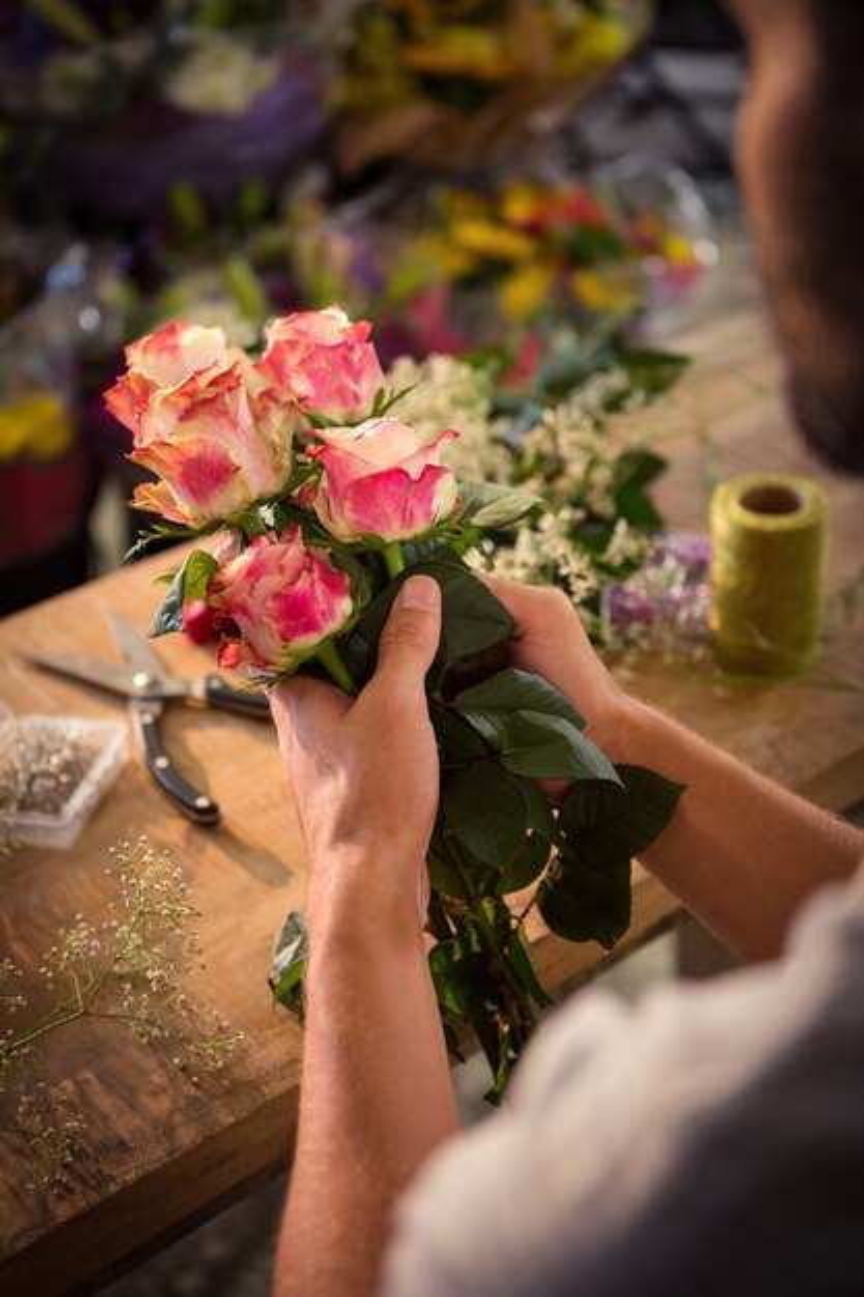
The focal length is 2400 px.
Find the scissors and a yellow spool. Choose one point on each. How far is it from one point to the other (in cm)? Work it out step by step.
Scissors: pixel (152, 705), depth ≈ 146.5 cm
Yellow spool: pixel (767, 572), depth ≈ 145.3 cm
Offset in the image plane ≈ 38.3 cm
Depth offset = 146.5 − 145.3 = 1.2 cm
Straight-line distance = √(offset in the image plane² + depth offset²) = √(38.3² + 1.2²) = 38.3 cm
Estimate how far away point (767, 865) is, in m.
1.235
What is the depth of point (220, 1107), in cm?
121.6
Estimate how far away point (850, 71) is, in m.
0.978
